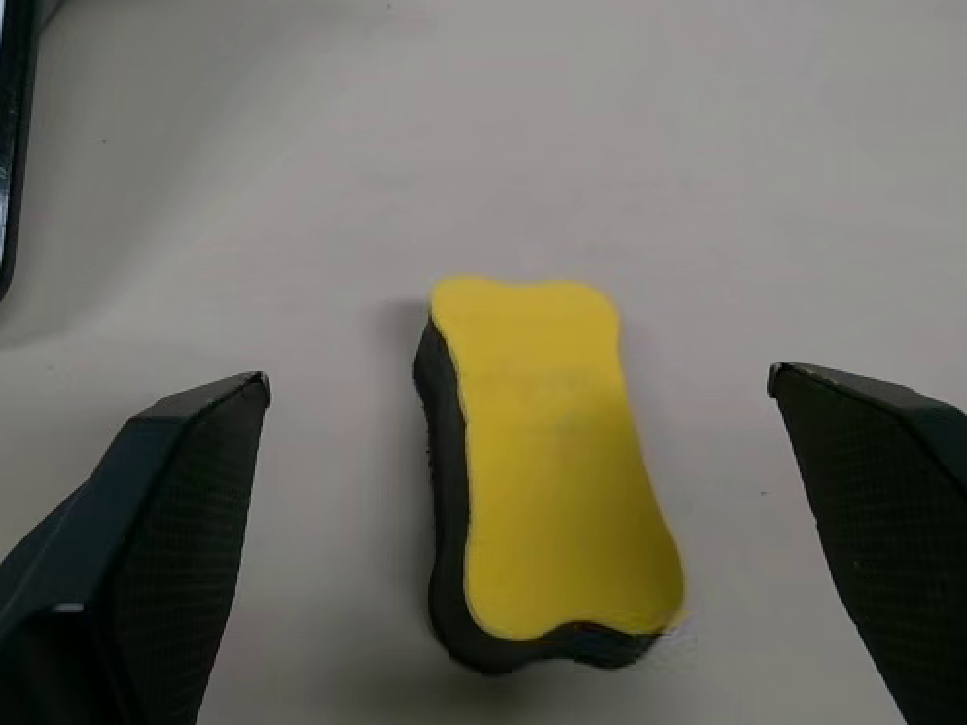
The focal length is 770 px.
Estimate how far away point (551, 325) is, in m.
0.15
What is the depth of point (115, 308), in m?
0.15
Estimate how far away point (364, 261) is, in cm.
17.5
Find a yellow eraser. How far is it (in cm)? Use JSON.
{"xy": [555, 564], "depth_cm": 11.5}
